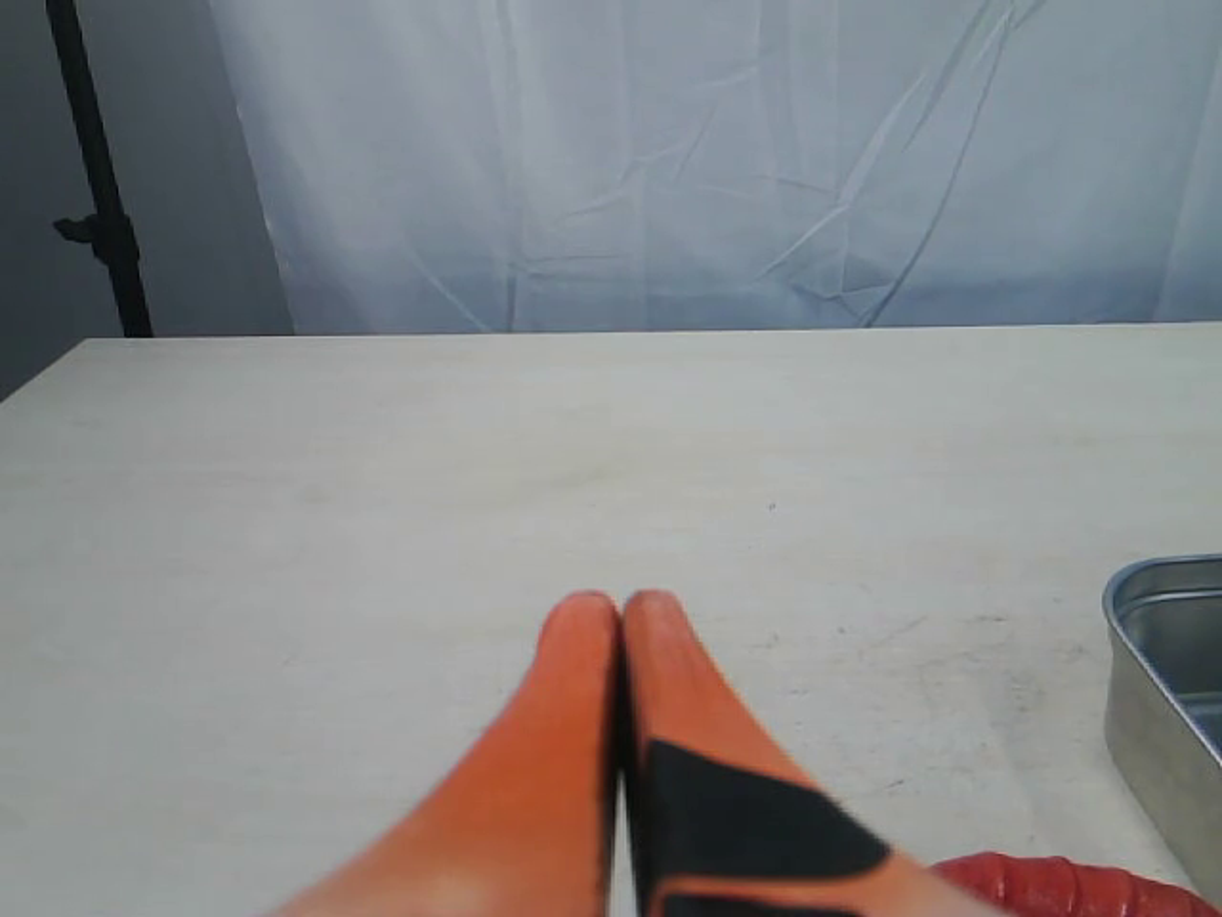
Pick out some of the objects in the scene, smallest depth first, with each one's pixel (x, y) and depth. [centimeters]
- silver metal container: [1163, 723]; 29.6 cm
- white plastic sheet: [421, 165]; 70.4 cm
- black metal pole: [109, 234]; 71.5 cm

